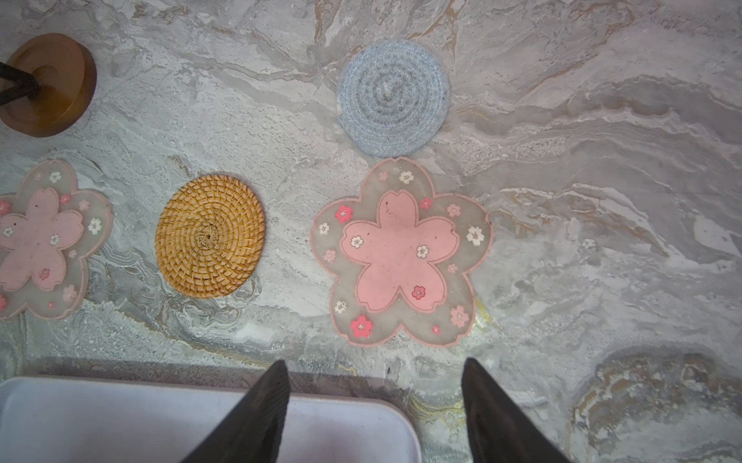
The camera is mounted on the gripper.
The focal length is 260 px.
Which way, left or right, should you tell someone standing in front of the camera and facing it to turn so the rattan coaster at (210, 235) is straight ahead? right
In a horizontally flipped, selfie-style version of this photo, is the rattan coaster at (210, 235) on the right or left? right
